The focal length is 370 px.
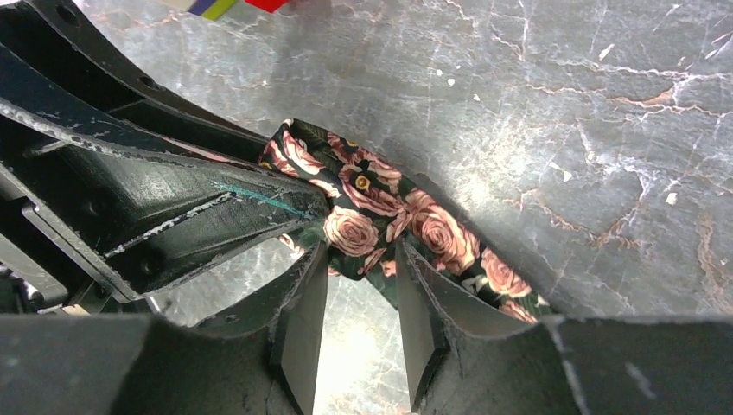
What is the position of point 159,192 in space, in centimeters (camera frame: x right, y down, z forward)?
(-7.3, -0.6, 13.2)

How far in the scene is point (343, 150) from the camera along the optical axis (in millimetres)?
148

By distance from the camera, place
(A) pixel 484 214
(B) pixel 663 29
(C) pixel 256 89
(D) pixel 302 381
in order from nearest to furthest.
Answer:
1. (D) pixel 302 381
2. (B) pixel 663 29
3. (A) pixel 484 214
4. (C) pixel 256 89

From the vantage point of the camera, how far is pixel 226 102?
251 millimetres

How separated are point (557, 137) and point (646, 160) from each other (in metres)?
0.03

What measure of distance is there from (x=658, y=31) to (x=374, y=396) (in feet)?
0.65

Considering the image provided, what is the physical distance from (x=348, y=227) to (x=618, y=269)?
98mm

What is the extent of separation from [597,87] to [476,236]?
7.0 cm

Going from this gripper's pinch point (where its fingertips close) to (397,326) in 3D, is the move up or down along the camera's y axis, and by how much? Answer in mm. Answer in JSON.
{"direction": "down", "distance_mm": 42}

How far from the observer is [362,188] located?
145 mm

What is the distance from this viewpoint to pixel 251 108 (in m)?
0.24

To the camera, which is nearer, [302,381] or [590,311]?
[302,381]

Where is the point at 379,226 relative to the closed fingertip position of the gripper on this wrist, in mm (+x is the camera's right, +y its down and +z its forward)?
(7, -10, -4)

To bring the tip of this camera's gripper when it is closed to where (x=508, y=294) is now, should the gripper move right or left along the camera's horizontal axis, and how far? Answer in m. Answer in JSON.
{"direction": "right", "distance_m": 0.056}

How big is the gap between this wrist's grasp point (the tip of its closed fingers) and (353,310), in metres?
0.07

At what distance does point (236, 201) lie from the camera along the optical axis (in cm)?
13.8

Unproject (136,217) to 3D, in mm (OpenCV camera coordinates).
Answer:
(-84, 3, 137)

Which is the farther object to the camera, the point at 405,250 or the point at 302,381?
the point at 405,250

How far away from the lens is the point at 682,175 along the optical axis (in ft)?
0.39

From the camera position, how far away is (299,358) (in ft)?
0.27

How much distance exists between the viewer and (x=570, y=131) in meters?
0.14

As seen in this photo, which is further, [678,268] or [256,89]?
[256,89]

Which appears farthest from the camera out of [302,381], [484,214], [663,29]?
[484,214]

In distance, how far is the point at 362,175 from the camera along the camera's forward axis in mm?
147

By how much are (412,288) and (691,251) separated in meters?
0.10

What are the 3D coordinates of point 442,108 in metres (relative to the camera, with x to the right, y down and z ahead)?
(0.034, -0.044, 0.163)
